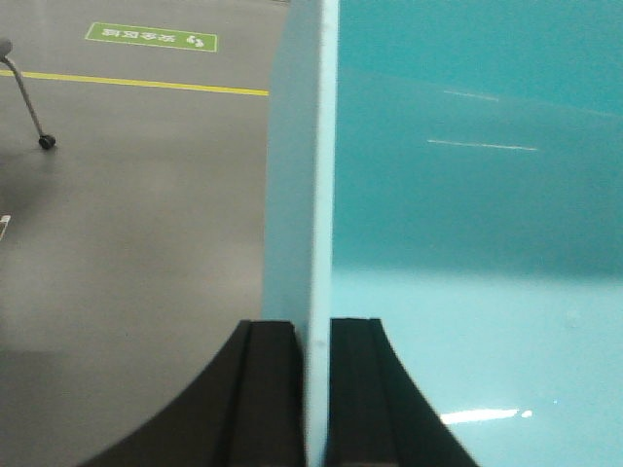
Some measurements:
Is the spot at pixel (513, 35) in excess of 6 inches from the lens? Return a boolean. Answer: True
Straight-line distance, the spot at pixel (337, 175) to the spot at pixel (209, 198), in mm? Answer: Around 1636 millimetres.
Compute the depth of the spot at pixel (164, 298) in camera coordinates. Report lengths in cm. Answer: Around 151.5 centimetres.
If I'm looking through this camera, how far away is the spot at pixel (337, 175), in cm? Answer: Around 24.8 centimetres.
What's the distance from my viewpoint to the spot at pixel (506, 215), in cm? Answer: Around 24.3 centimetres.
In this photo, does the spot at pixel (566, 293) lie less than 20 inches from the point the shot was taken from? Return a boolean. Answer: True
